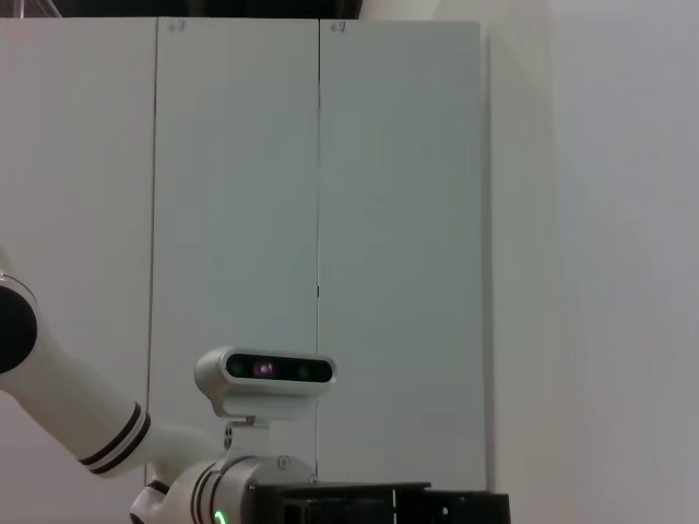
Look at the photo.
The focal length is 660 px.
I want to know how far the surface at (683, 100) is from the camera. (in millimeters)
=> 723 millimeters
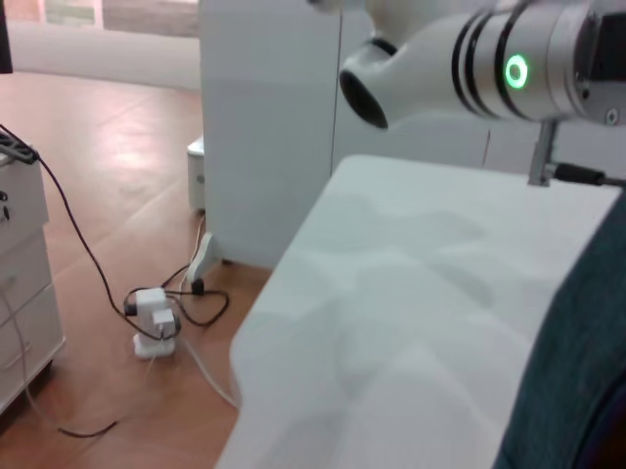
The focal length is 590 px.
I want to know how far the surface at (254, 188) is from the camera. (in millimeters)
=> 1673 millimeters
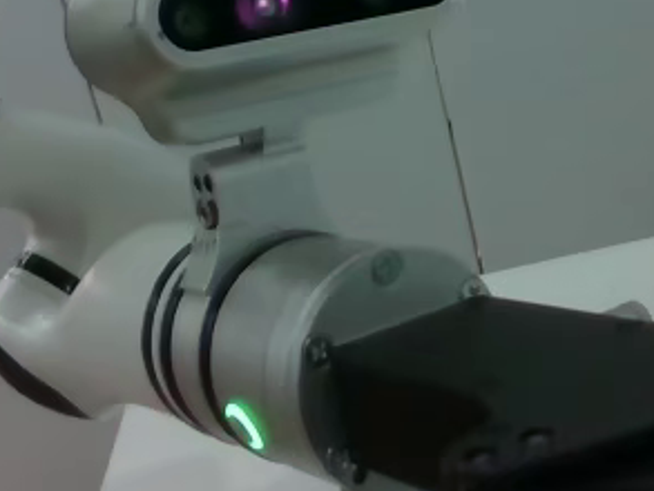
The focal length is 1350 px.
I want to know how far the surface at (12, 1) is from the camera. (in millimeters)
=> 1478 millimeters
